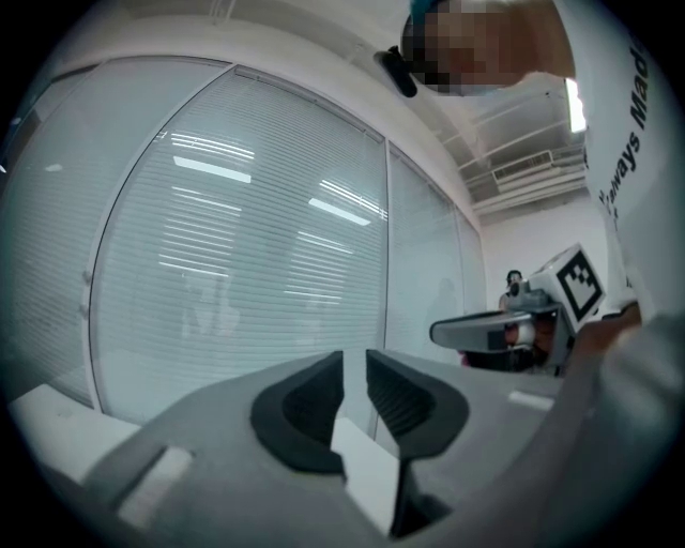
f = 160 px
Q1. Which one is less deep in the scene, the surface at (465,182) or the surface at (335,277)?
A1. Pretty sure it's the surface at (335,277).

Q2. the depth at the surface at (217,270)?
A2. I'd say 15.9 in.

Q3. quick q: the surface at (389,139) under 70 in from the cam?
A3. Yes.

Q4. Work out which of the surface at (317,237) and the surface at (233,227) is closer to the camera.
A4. Going with the surface at (233,227).

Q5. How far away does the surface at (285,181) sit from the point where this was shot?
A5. Close to 21.9 in.

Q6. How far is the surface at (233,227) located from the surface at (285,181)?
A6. Roughly 10.6 in in a straight line.

